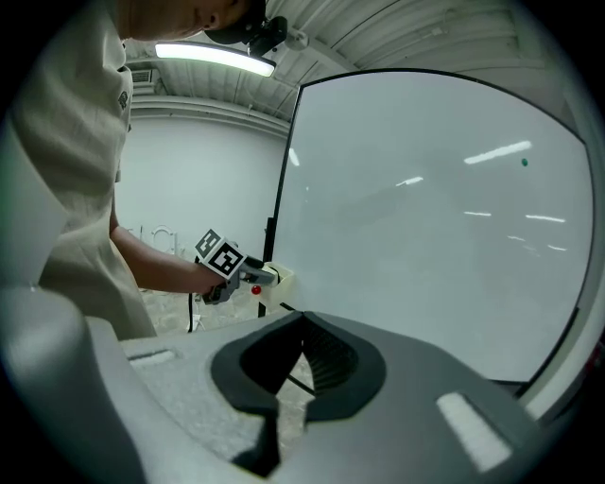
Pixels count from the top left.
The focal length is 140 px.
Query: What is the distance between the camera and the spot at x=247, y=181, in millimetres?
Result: 2223
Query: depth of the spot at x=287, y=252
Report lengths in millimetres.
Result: 498
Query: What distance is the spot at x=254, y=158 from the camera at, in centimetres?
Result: 218.3
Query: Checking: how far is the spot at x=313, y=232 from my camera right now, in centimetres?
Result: 43.5
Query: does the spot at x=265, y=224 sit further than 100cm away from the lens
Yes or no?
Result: Yes.
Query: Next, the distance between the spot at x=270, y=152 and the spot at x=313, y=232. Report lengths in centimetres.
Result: 252.0
